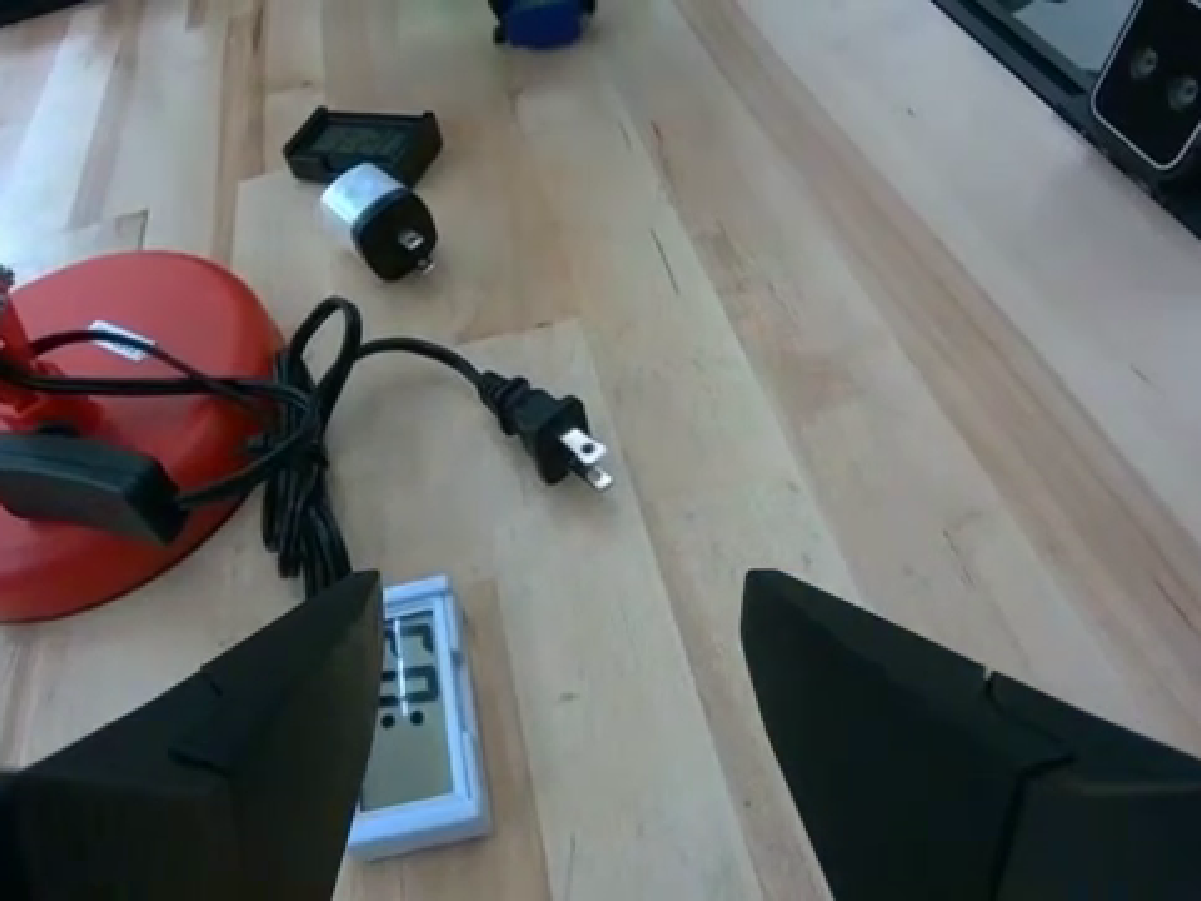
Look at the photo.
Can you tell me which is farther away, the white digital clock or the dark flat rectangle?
dark flat rectangle
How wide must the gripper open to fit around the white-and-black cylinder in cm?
3
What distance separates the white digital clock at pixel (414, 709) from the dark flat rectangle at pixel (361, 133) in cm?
26
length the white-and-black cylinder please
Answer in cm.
5
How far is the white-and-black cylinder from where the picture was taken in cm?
29
